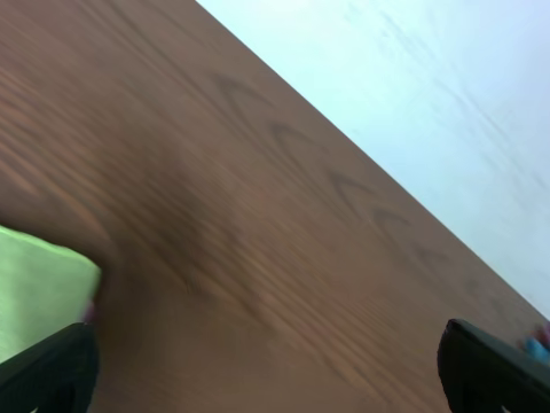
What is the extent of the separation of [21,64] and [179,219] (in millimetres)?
187

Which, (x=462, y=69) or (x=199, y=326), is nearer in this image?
(x=199, y=326)

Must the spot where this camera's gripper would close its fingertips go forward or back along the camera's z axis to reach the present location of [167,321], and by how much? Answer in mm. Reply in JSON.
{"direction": "forward", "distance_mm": 205}

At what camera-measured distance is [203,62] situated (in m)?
0.45

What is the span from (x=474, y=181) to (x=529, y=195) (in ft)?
0.31

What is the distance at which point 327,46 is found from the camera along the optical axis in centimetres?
53.2

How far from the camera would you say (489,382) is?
0.08 m

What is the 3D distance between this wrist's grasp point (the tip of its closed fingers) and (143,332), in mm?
223

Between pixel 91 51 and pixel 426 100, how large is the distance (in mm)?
455

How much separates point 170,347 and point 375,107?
1.507 ft

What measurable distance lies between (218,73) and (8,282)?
13.86 inches

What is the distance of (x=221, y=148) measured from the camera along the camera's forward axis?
0.41 meters

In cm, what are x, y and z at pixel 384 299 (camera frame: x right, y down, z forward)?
(14.2, 12.2, 49.0)

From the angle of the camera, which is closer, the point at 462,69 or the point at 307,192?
the point at 307,192

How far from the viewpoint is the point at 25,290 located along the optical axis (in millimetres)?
183

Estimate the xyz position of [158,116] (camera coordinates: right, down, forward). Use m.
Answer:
(-0.119, -0.092, 0.376)

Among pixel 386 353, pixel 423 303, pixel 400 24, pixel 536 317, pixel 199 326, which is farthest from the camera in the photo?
pixel 536 317

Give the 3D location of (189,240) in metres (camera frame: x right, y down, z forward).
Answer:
(-0.079, 0.031, 0.342)

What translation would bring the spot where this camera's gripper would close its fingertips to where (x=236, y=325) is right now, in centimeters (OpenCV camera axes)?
(-3.1, 7.4, 24.3)

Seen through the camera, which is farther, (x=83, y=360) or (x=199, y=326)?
(x=199, y=326)

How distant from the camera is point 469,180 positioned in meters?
0.65

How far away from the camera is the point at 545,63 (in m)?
0.50

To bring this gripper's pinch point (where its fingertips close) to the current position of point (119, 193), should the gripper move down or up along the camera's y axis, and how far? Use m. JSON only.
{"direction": "up", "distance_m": 0.045}

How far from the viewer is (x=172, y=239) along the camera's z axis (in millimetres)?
332

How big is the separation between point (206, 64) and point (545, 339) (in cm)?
81.9

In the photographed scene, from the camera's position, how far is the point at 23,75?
0.30m

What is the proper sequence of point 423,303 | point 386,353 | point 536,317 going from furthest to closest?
point 536,317
point 423,303
point 386,353
